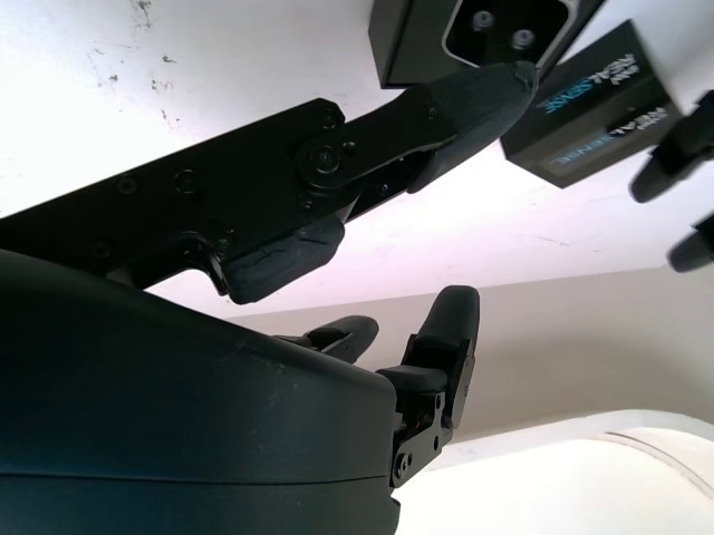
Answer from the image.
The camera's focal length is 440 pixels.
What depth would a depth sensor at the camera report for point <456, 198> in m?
0.436 m
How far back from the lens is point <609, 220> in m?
0.553 m
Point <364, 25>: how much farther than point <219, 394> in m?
0.155 m
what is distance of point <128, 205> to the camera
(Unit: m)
0.073 m
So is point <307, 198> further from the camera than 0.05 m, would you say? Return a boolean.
true
